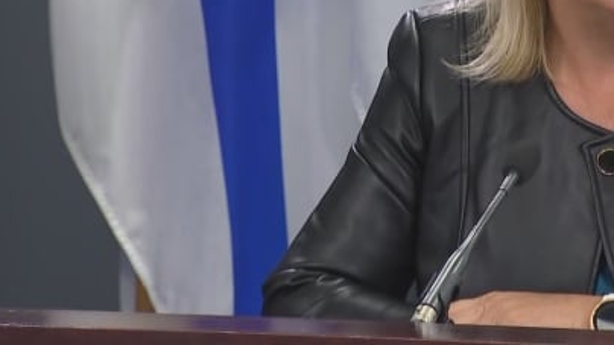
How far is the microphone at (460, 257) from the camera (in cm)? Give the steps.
Opposite edges: (507, 170), (422, 322)
Physical size across the line of sight ≈ 14.2 cm
Apparent size = √((507 − 422)² + (322 − 170)²) = 174 px
Focal length ≈ 6510 px
Depth = focal length × physical size ÷ apparent size = 6510 × 14.2 ÷ 174 = 531.3 cm
